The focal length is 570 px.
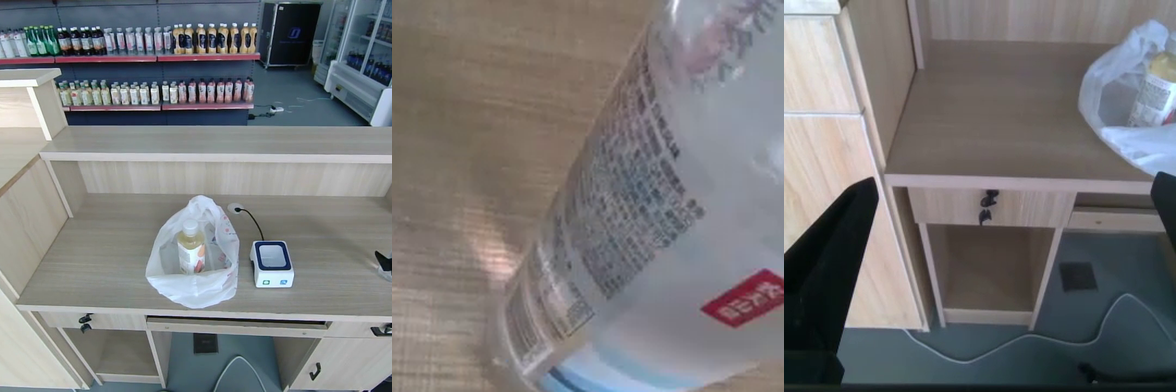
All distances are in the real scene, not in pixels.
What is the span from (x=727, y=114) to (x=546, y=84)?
191 mm

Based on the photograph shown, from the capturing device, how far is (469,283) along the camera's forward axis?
20.1cm

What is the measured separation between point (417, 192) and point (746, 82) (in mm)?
164

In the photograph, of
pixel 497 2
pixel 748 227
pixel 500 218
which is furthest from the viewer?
pixel 497 2

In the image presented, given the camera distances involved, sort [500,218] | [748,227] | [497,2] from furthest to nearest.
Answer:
[497,2] → [500,218] → [748,227]

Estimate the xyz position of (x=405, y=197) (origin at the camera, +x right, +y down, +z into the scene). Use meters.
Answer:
(-0.067, 0.001, 0.207)

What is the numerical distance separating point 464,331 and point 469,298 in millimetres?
12

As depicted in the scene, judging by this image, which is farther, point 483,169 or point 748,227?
point 483,169

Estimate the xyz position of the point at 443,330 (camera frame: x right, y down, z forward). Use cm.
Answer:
(-4.9, 4.6, 19.0)

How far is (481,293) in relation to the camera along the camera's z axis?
0.659 ft

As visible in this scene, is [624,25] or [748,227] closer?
[748,227]

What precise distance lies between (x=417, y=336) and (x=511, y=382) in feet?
0.12

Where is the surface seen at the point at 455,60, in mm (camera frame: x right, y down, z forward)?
(-56, -58, 243)

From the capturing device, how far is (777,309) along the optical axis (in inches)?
3.19

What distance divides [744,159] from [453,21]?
0.688 ft

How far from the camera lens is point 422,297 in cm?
19.3

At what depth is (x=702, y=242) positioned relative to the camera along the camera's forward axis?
0.261 feet

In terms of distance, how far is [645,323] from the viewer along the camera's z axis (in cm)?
9.7

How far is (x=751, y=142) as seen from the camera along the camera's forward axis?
0.07 m

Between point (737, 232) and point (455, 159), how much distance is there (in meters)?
0.16

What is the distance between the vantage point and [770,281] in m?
0.08

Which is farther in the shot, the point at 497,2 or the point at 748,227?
the point at 497,2

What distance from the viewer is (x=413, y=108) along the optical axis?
22.6cm
